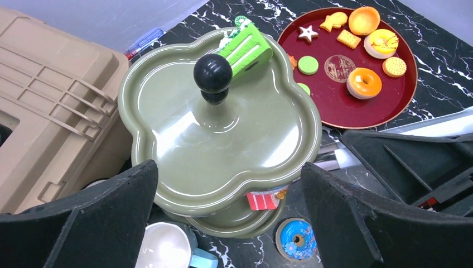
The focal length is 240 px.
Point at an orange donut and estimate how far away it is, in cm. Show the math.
Position in the image: (363, 81)
Endpoints: (347, 83), (381, 83)
Size in the image = 381 - 347 = 34 px
Actual size ~ 7.2 cm
Distance = focal length * actual size / size in the image = 240 * 7.2 / 34 = 50.8 cm
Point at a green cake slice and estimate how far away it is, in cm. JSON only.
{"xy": [247, 52], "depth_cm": 22.4}
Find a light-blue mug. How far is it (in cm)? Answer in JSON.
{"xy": [169, 250], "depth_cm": 33.0}
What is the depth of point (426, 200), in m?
0.184
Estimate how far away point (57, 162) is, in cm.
28.8
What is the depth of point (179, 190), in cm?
21.3
